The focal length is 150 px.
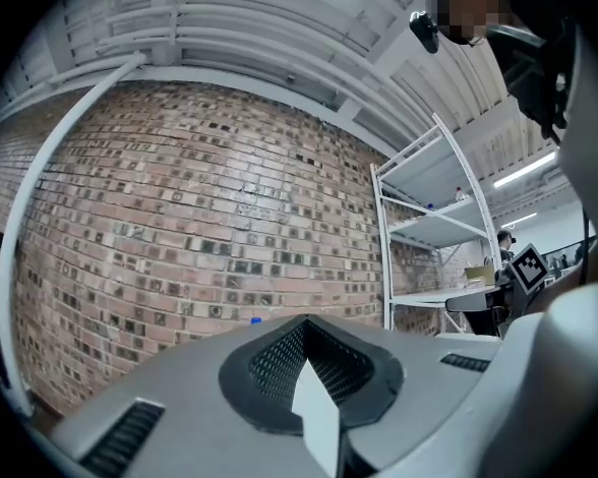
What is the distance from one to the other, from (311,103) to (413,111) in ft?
3.56

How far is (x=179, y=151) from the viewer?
0.60 meters

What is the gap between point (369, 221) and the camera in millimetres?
959

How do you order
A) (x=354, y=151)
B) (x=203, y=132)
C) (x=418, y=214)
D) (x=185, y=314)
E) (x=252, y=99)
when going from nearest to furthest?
(x=185, y=314) → (x=203, y=132) → (x=252, y=99) → (x=354, y=151) → (x=418, y=214)

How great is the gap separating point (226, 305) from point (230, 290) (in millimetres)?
61

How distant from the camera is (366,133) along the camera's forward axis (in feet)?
4.26

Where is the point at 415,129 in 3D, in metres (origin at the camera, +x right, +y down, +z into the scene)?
(1.181, -1.119, 1.115)

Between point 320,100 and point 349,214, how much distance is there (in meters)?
1.52

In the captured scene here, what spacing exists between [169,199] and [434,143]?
1.42 m

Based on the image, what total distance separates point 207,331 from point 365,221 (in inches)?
39.85

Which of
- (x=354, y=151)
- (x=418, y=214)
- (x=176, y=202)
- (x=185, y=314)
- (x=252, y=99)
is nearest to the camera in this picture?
(x=185, y=314)

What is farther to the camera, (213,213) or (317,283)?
(317,283)

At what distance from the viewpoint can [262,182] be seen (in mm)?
734

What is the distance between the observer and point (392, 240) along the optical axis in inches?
39.53

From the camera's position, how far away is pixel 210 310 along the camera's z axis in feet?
1.70

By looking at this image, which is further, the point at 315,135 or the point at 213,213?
the point at 315,135

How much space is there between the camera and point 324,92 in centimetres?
129.4

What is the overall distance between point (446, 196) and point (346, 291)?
1.37m

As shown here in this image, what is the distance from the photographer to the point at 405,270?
3.268 ft

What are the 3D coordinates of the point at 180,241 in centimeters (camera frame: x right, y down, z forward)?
(-47.2, 1.4, 53.5)

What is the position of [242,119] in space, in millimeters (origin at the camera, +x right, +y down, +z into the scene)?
(-361, -739, 783)

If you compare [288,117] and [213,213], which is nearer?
[213,213]

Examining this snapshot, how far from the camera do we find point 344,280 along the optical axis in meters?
0.77
